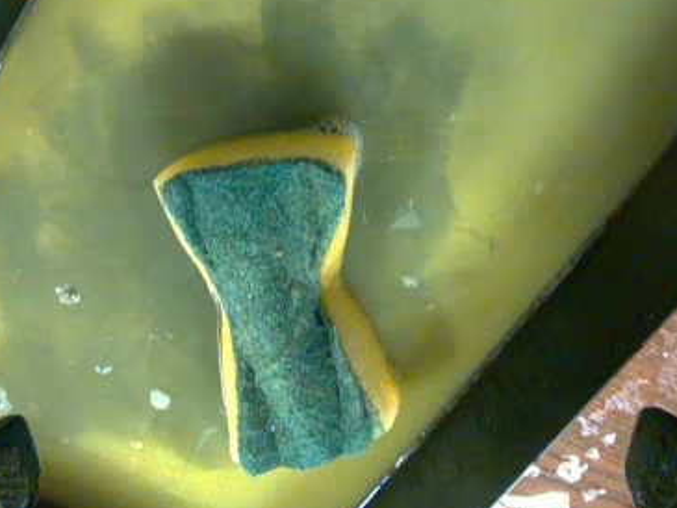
the point at (559,262) distance from lens: 0.19 m.
straight-line distance the point at (219,466) to the point at (386,440): 0.06 m.
the point at (438,312)–the point at (559,262) distance: 0.04 m.
depth reading for the point at (173,332): 0.19 m.
Euclidean the point at (546,89)–the point at (173,332): 0.13 m.
sensor-to-point at (180,406) distance: 0.20 m.
the point at (546,89) vs the point at (219,466) closest: The point at (546,89).
